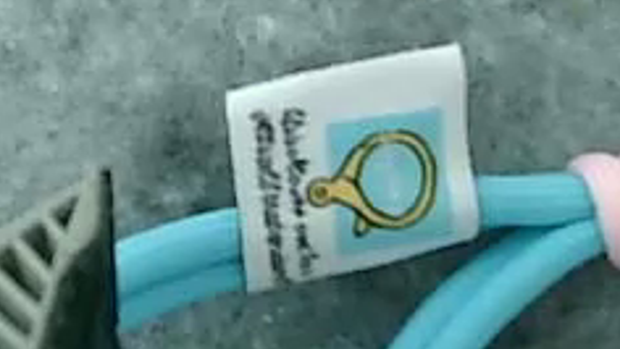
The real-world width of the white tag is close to 1.1 in.
